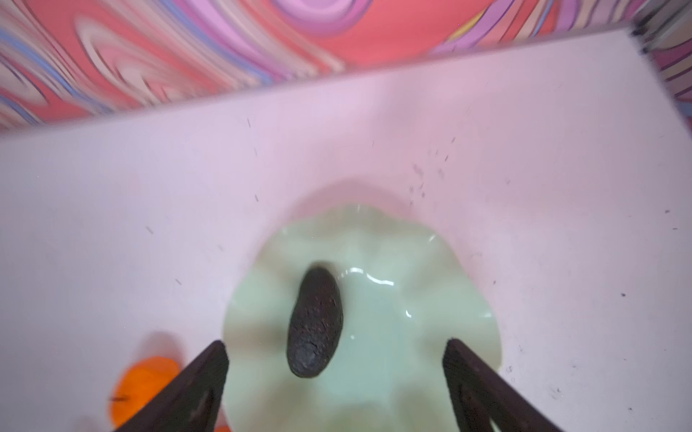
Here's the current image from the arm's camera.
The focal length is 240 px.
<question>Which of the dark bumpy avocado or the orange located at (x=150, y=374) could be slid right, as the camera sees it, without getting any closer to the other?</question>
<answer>the dark bumpy avocado</answer>
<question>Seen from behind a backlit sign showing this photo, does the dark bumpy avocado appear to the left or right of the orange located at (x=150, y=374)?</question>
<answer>left</answer>
